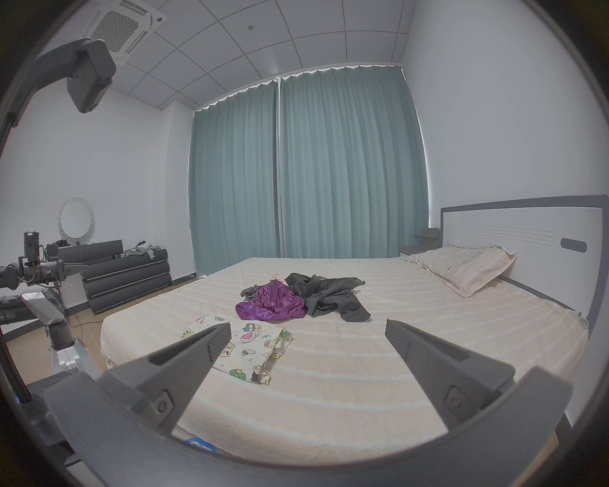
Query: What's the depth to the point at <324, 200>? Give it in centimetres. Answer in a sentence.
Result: Seen from the camera, the point at <324, 200> lies at a depth of 182 centimetres.
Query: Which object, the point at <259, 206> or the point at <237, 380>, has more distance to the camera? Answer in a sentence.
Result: When the point at <259, 206> and the point at <237, 380> are compared by camera distance, the farther is the point at <259, 206>.
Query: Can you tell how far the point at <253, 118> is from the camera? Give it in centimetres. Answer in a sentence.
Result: The estimated depth of the point at <253, 118> from the camera is 187 centimetres.
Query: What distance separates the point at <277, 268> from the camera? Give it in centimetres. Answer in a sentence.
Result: The image puts the point at <277, 268> at a depth of 129 centimetres.
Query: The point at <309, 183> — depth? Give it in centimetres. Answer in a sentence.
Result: From where the picture was taken, the point at <309, 183> is about 183 centimetres away.
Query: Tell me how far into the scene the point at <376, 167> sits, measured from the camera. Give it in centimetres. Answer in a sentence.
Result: From where the picture was taken, the point at <376, 167> is about 164 centimetres away.
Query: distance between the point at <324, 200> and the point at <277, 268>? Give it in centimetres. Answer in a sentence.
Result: The direct distance between the point at <324, 200> and the point at <277, 268> works out to 98 centimetres.
